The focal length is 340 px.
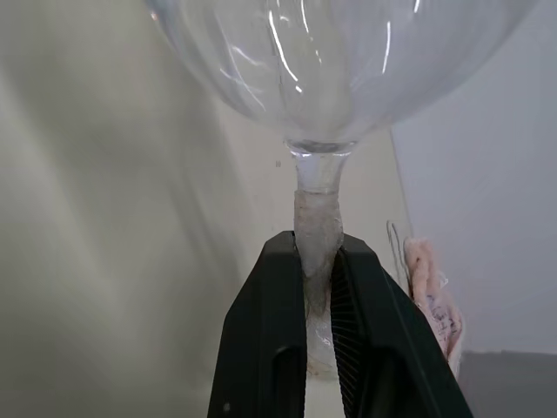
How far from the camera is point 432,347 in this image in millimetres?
61

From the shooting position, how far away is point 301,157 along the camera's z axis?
0.076 metres

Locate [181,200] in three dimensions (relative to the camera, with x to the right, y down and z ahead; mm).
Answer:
(-30, -3, 111)

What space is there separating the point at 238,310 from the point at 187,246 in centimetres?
4.8

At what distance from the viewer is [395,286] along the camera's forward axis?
0.235ft

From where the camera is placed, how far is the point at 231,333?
6.4 centimetres

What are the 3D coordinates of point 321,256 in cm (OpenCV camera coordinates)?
(1.1, 1.1, 8.0)

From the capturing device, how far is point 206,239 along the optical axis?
11.7 cm

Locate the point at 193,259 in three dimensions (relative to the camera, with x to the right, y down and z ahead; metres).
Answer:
(-0.026, 0.016, 0.109)

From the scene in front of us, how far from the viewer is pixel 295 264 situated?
74 millimetres

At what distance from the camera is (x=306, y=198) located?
0.078 m

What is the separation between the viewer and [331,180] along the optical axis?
78 mm

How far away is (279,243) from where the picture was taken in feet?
0.271

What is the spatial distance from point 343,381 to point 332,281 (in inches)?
0.84
